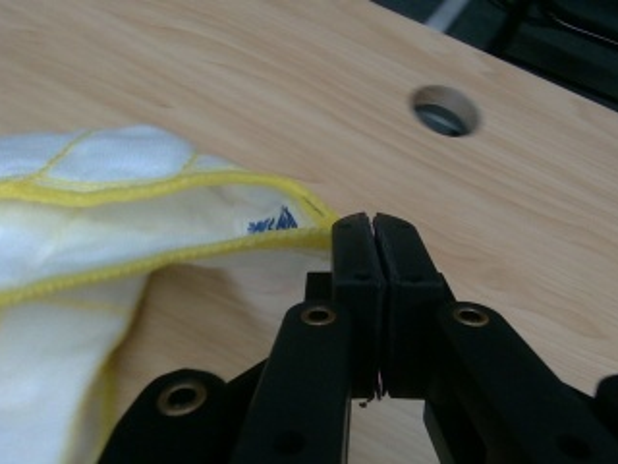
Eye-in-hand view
Looking through the camera, the point at column 180, row 74 is about 0.261 m away.
From the camera's viewpoint, the farther of the point at column 373, row 130 and the point at column 557, row 263 is the point at column 373, row 130.
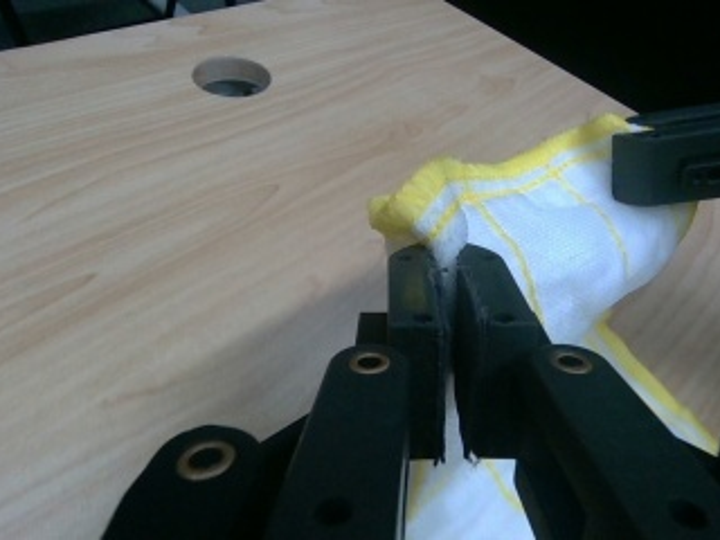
Looking through the camera, the point at column 32, row 505 is about 0.161 m away.
From the camera's viewpoint, the farther of the point at column 473, row 129 and the point at column 471, row 37 is the point at column 471, row 37.
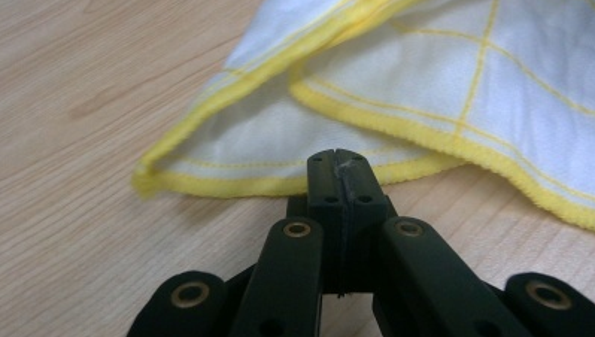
Looking through the camera, the point at column 242, row 117 is about 0.110 m away.
From the camera's viewpoint, the farther of the point at column 109, row 117 and the point at column 148, row 288 is the point at column 109, row 117.
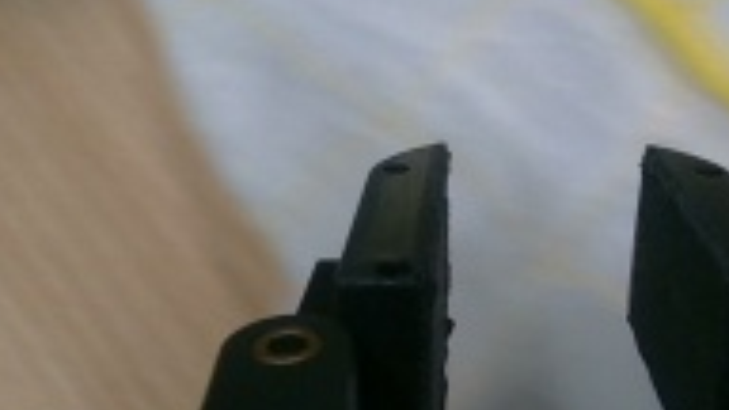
Looking through the camera, the point at column 544, row 17 is about 0.197 m away.
